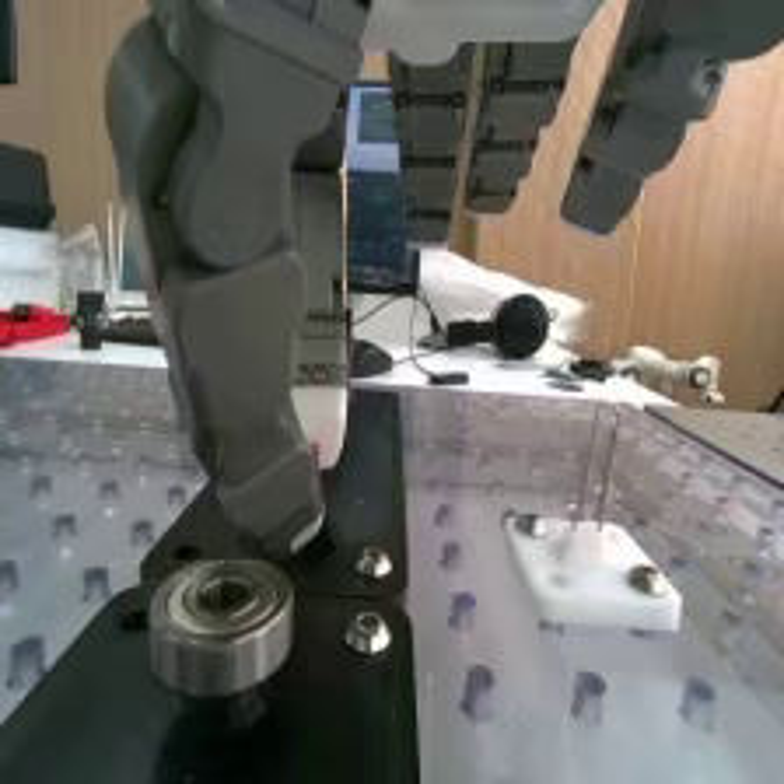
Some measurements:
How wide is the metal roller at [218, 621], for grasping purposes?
Roughly 0.023 meters
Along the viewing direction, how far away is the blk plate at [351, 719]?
Roughly 0.084 meters
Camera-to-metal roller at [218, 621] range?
Roughly 0.078 meters
